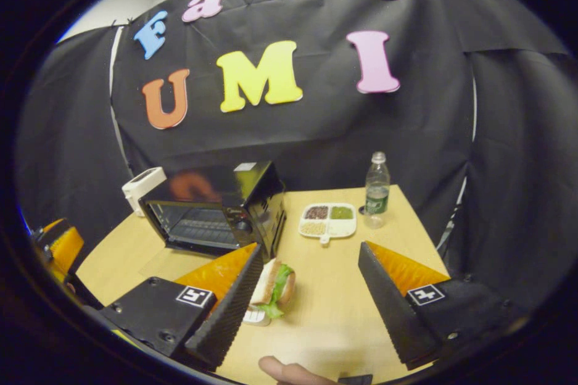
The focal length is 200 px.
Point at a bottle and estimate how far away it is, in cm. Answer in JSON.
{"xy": [376, 205], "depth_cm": 49.1}
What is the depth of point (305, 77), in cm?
68.9
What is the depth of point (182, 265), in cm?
38.8
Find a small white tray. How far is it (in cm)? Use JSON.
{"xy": [338, 227], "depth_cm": 51.2}
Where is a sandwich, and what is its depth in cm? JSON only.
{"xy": [272, 294], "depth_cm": 24.7}
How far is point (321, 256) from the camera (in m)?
0.426
